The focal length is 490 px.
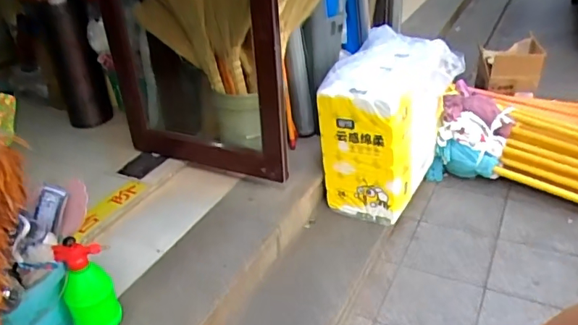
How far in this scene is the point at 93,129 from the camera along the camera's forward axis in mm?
2430

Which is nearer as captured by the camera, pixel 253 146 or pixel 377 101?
pixel 377 101

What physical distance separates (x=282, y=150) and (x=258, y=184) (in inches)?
8.17

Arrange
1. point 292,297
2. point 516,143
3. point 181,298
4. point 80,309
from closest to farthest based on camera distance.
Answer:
point 80,309 < point 181,298 < point 292,297 < point 516,143

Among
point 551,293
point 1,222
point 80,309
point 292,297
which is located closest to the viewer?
point 1,222

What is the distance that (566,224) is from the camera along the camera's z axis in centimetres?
216.7

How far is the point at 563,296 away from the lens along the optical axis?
1.971 metres

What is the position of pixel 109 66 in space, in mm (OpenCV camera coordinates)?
(-871, -464, 2371)

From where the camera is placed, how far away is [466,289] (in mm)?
1894

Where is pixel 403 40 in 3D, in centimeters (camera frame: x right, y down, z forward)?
(52.3, -56.3, 233.1)

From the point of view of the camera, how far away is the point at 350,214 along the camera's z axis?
2.170 meters

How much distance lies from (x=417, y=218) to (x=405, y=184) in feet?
1.090

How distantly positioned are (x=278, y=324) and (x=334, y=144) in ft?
2.503

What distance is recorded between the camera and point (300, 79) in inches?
84.69

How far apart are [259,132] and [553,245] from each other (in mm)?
1300

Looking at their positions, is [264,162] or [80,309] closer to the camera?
[80,309]

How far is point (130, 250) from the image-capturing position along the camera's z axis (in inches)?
68.01

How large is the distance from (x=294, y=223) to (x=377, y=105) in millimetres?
583

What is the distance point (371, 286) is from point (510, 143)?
1.109 meters

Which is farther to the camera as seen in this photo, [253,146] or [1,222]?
[253,146]

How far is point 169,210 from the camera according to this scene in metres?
2.051

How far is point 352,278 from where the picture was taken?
1.891 m

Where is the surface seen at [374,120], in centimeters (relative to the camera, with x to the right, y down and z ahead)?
(31.9, -15.7, 189.0)
